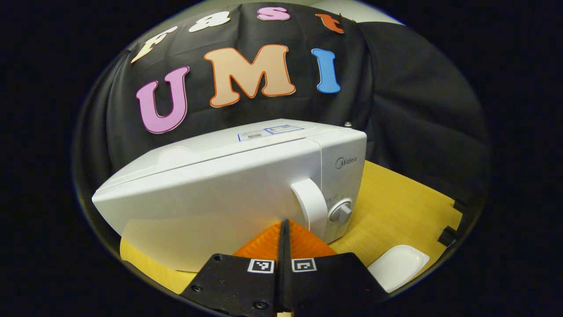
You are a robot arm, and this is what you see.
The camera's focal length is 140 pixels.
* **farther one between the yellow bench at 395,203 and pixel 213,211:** The yellow bench at 395,203
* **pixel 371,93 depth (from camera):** 0.596 meters
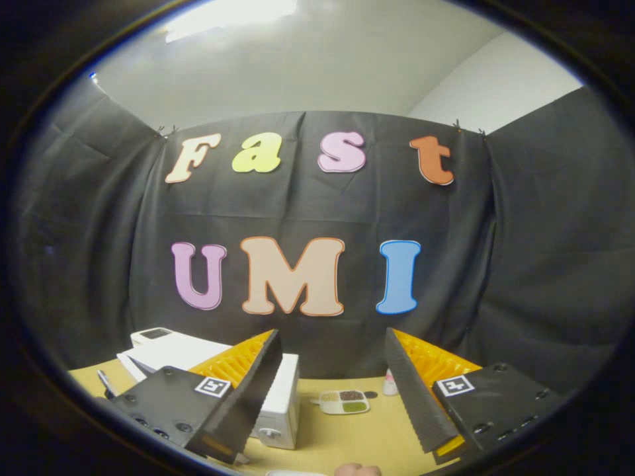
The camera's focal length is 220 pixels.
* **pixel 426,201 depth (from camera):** 0.735 meters
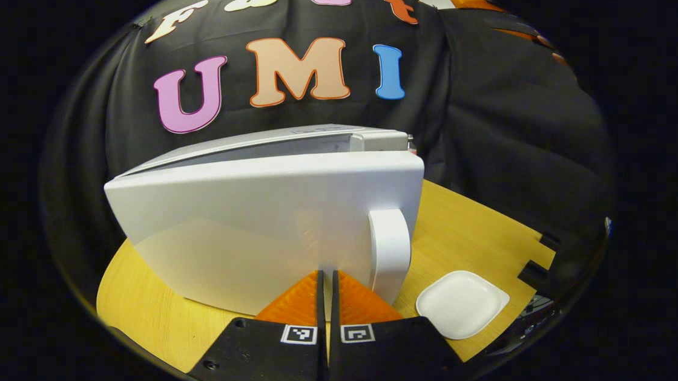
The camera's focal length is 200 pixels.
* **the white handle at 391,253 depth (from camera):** 0.109 meters
